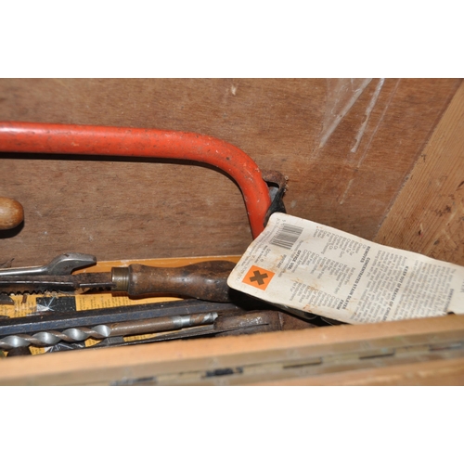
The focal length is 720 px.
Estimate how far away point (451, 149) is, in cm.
60.6
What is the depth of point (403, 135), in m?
0.621
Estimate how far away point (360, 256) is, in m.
0.609
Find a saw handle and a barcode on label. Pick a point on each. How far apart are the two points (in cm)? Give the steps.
Saw handle: pixel (176, 280), depth ≈ 60.6 cm
Barcode on label: pixel (287, 236), depth ≈ 61.3 cm
Gap across the image ≈ 10.0 cm
Depth gap = 61.3 - 60.6 = 0.7 cm
Straight-line distance = √(gap across the image² + depth gap²) = √(10.0² + 0.7²) = 10.0 cm
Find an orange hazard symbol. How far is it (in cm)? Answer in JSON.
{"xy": [258, 277], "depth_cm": 57.3}
